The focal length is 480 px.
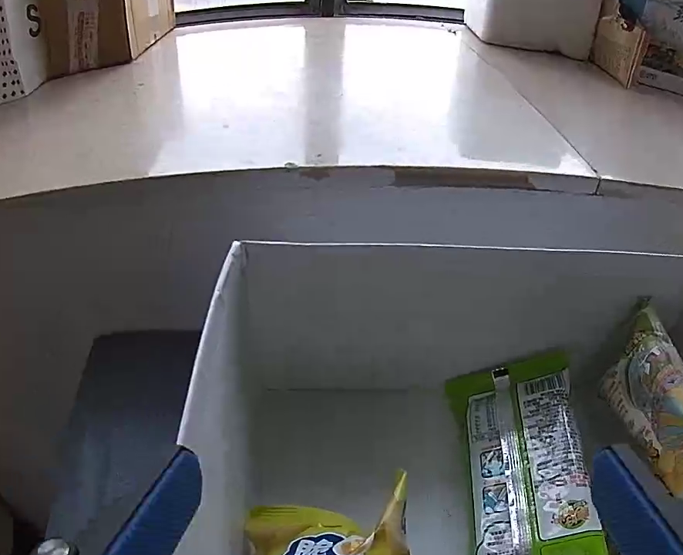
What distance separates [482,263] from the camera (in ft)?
0.781

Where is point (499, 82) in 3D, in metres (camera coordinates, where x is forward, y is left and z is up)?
(0.434, -0.155, 0.202)

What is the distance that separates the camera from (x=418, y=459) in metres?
0.267

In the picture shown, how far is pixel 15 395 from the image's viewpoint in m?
0.395

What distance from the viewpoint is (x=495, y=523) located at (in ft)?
0.700

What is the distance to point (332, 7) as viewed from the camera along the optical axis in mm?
686

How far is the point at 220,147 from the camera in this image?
298 millimetres

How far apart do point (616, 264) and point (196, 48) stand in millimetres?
536

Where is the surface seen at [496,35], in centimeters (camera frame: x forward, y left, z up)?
(55.9, -19.9, 33.3)

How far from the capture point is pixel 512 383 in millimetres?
273

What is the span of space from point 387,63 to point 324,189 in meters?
0.253

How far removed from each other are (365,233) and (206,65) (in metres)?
0.303

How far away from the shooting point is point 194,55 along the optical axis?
1.643 feet

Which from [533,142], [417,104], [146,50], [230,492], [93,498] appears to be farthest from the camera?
[146,50]

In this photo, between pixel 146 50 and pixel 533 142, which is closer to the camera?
pixel 533 142

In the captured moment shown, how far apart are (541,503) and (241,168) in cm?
25.1

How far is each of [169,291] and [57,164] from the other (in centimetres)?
13.1

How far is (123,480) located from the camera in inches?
10.05

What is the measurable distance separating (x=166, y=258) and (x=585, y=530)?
0.298 m

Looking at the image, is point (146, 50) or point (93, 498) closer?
point (93, 498)

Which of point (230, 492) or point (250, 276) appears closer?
point (230, 492)

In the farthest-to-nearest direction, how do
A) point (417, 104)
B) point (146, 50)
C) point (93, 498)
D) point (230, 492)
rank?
1. point (146, 50)
2. point (417, 104)
3. point (93, 498)
4. point (230, 492)

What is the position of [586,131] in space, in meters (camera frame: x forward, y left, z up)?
(0.347, -0.201, 0.127)
